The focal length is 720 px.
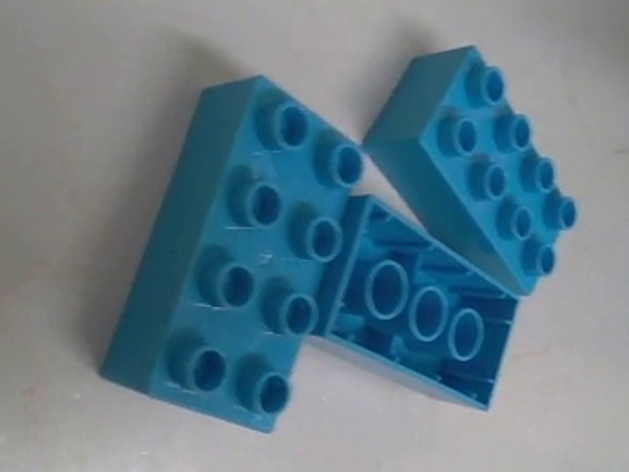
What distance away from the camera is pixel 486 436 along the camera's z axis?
22.4 centimetres

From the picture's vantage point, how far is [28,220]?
0.126 meters

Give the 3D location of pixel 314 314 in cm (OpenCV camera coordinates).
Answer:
(0.0, 1.6, 14.1)

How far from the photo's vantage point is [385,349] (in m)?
0.164

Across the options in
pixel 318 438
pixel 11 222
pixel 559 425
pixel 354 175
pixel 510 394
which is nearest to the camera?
pixel 11 222

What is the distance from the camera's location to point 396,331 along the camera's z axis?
6.52 inches

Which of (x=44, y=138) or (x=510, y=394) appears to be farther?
(x=510, y=394)

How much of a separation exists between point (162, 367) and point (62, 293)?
25 mm

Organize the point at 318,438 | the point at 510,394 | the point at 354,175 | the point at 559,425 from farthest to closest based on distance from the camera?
the point at 559,425
the point at 510,394
the point at 318,438
the point at 354,175

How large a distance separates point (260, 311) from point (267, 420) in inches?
0.86

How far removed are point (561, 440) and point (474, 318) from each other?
104 mm

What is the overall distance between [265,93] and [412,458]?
115 millimetres

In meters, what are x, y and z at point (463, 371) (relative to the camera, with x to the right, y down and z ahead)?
(0.038, 0.035, 0.182)

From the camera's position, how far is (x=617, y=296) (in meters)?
0.278

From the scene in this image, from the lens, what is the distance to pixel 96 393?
0.135 metres

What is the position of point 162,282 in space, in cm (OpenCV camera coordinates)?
(-2.9, 0.9, 13.2)

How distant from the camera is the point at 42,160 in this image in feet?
0.419

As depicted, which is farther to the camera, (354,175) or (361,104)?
(361,104)

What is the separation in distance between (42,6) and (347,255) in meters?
0.074

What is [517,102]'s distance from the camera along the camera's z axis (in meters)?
0.228

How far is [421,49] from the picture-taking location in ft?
0.647

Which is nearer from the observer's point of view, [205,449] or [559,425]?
[205,449]

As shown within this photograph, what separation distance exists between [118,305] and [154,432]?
0.028 metres
